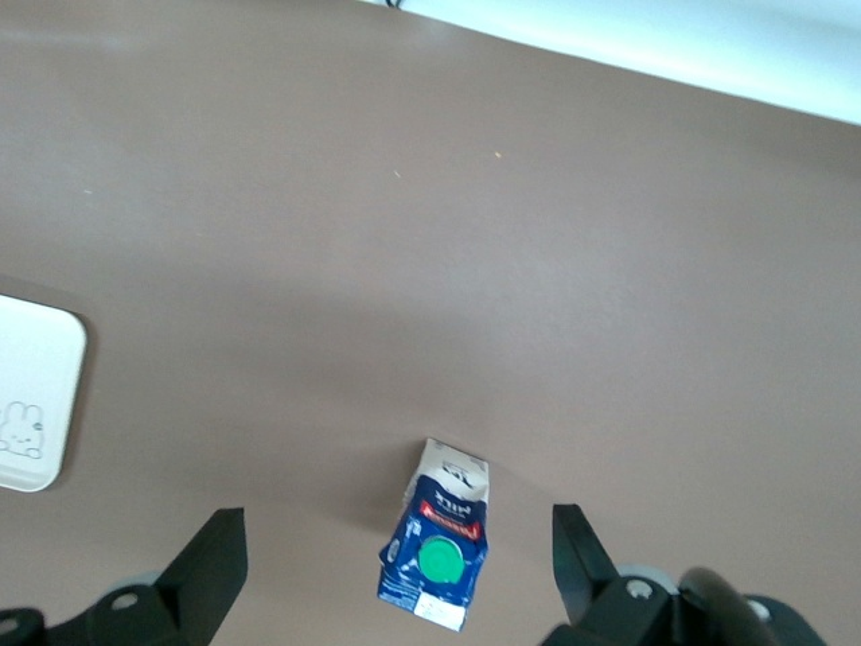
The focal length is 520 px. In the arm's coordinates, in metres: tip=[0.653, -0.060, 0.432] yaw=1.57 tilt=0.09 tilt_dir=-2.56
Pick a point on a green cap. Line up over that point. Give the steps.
Green cap: pixel (440, 559)
Going straight down, the gripper lands at: (439, 361)
Offset right in the image: about 0.005 m
Offset up in the image: about -0.134 m
Image right, in the arm's axes = (cos(yaw), sin(yaw)) = (cos(1.57), sin(1.57)) = (0.001, 1.000)
Image up, in the arm's axes = (-sin(yaw), cos(yaw)) = (-1.000, 0.001)
Move = offset right * image right + offset up * image up = 0.005 * (0.001, 1.000) + (-0.134) * (-1.000, 0.001) = (0.134, 0.005) m
New position = tip + move = (0.653, -0.060) + (0.134, 0.005) = (0.787, -0.055) m
Distance to move = sqrt(0.134^2 + 0.005^2) = 0.134 m
Lined up before moving (within 0.02 m)? 0.134 >= 0.02, so no
